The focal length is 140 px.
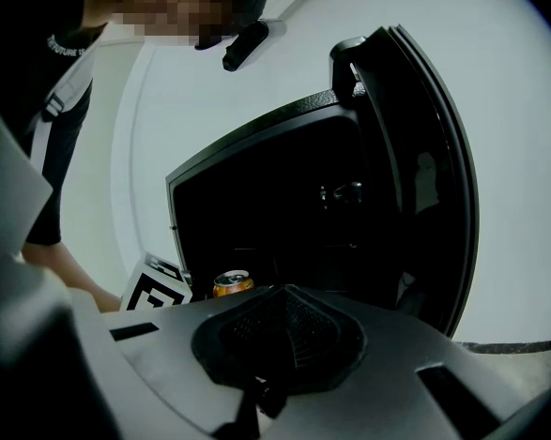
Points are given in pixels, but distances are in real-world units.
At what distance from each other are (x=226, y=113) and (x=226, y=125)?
94mm

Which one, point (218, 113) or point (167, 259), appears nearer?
point (167, 259)

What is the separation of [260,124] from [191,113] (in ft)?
2.632

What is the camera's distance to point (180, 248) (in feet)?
0.855

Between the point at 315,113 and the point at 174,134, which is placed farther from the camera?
the point at 174,134

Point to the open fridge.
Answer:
[264, 204]

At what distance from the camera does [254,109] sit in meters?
0.839

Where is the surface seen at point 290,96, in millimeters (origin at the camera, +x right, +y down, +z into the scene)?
(100, -921, 849)

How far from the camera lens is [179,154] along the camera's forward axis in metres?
0.584

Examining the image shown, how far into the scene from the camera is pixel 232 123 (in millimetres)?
744

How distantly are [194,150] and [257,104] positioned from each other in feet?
1.962

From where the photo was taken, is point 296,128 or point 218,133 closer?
point 296,128

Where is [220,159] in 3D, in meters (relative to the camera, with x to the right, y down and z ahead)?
(-0.074, -0.081, 0.174)

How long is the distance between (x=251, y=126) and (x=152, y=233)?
2.115 feet

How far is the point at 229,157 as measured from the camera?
16.8 centimetres

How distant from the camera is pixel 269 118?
0.434 feet

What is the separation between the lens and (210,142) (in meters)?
0.671

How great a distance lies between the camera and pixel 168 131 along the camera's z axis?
0.544m
